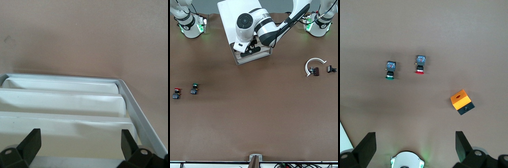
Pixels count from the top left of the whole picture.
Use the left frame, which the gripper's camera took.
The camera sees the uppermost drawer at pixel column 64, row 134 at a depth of 20cm.
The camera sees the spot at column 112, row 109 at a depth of 25cm.
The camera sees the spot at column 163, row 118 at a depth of 36cm.
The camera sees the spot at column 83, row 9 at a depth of 27cm.
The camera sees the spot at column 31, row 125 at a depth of 20cm.
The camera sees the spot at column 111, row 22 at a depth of 28cm.
